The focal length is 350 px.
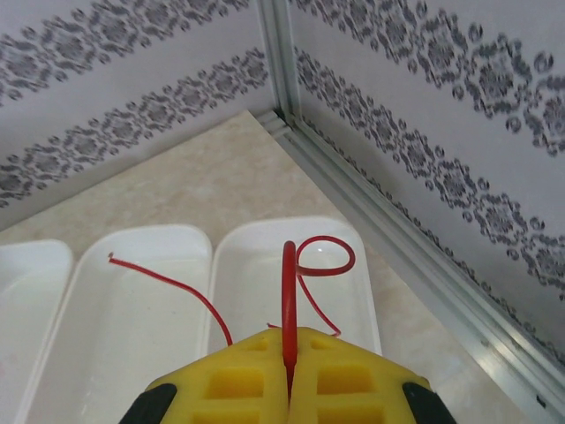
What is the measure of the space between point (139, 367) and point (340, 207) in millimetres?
329

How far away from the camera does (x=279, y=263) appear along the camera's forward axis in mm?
436

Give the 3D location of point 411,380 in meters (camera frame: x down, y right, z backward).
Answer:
(0.031, 0.024, -0.065)

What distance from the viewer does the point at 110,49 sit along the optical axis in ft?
1.51

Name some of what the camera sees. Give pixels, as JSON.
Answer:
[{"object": "red cable", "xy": [288, 291]}]

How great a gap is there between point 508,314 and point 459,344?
0.10m

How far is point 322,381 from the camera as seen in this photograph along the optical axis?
7.1 centimetres

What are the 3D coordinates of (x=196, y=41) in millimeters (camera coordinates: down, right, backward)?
(-258, -127, -509)

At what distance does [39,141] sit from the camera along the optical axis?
490 millimetres

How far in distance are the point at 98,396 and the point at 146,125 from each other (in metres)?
0.39

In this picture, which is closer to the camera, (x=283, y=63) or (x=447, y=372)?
(x=447, y=372)

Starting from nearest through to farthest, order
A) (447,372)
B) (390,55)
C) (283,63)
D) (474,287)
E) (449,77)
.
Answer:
(449,77) < (447,372) < (390,55) < (474,287) < (283,63)

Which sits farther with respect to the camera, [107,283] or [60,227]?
[60,227]

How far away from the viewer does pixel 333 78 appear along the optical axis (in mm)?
496

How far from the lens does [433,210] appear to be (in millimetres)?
443

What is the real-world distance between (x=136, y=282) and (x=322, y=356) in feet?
1.40

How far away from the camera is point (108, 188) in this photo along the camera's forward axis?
56.5 centimetres

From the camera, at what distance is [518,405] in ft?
1.10
